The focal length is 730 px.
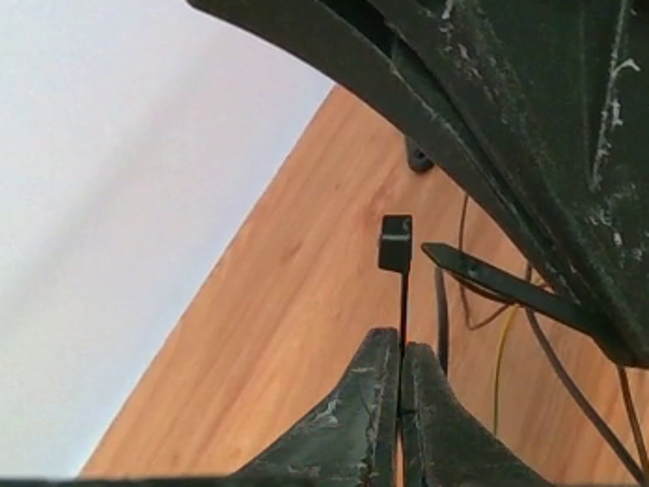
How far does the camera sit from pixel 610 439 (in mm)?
245

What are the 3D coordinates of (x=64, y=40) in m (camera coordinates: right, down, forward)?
(-0.175, -0.137, 0.516)

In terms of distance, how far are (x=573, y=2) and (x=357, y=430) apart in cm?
9.6

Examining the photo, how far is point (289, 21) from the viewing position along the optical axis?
5.70 inches

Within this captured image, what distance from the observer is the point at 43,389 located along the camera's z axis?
49.6 cm

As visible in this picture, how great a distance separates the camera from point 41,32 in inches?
19.97

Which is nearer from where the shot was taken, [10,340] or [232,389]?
[232,389]

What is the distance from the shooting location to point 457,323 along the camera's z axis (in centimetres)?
33.9

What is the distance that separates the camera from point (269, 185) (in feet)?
1.914

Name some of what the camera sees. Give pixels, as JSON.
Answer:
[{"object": "zip tie", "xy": [394, 243]}]

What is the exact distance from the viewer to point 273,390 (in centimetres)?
40.3

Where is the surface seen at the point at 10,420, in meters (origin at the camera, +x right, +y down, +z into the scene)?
(-0.199, 0.113, 0.482)

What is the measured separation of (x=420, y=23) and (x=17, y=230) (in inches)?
16.69

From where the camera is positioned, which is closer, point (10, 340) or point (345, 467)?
point (345, 467)

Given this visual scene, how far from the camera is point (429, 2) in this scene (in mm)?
123

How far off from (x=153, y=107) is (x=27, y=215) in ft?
0.399

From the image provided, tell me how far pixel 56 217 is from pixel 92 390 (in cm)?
12.0

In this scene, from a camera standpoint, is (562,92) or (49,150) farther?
(49,150)
